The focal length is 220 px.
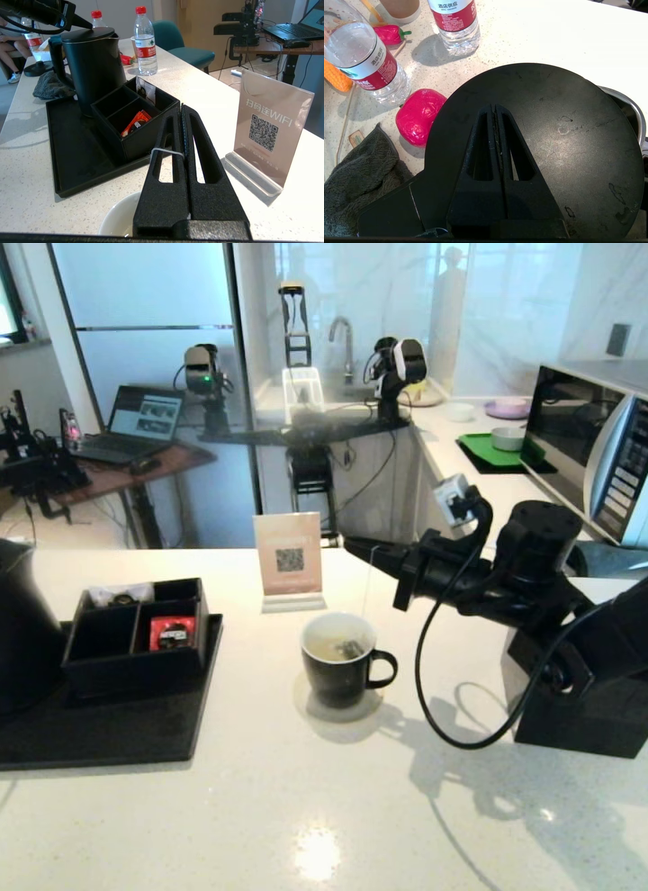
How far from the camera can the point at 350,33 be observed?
0.750 feet

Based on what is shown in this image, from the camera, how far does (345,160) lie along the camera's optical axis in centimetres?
30.1

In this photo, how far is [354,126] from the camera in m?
0.336

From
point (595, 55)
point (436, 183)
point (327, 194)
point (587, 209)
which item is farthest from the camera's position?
point (595, 55)

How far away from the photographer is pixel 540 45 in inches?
14.27

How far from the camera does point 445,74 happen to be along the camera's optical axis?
363mm

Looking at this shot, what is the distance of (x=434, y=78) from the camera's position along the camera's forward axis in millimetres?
362

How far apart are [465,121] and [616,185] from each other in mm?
83

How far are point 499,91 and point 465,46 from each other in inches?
9.79

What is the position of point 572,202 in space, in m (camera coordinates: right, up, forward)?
(0.041, -0.038, 0.105)

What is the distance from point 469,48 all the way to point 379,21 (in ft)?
0.595

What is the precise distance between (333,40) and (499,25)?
25.6 centimetres

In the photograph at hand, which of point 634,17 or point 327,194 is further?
point 634,17

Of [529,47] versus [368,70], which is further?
[529,47]

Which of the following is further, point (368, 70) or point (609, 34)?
point (609, 34)

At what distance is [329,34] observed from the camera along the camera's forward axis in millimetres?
218

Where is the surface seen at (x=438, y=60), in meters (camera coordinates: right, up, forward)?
(-0.079, 0.104, 0.372)

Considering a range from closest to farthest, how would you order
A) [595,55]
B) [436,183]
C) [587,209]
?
[587,209] < [436,183] < [595,55]

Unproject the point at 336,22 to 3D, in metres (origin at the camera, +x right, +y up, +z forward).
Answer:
(-0.152, 0.102, 0.218)

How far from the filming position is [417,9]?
389 mm

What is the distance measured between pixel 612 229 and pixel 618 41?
336 millimetres

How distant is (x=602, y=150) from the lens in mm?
112

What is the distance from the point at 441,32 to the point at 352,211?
0.265 meters
